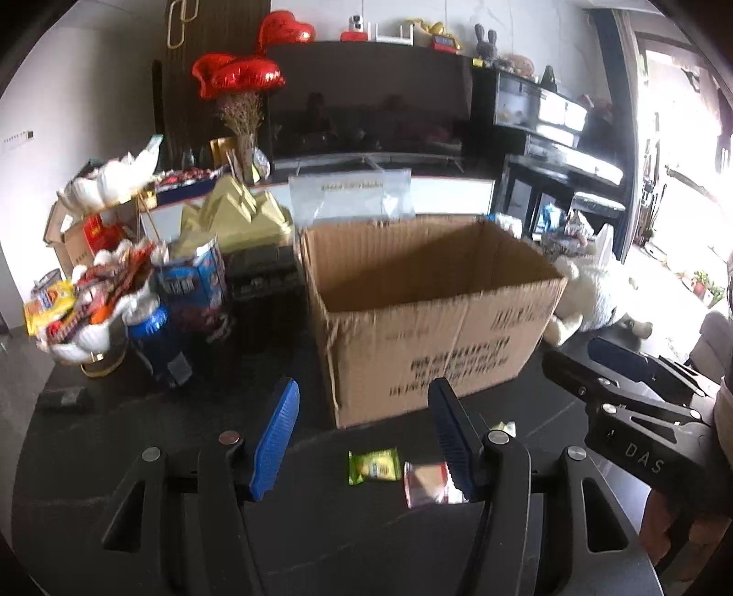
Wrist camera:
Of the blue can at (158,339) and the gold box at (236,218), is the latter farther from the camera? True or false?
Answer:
true
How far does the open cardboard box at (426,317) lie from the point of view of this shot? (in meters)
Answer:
0.187
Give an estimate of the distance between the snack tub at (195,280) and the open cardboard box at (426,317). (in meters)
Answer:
0.267
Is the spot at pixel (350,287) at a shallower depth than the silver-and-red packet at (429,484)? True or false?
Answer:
false
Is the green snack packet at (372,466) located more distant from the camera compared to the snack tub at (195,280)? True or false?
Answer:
false
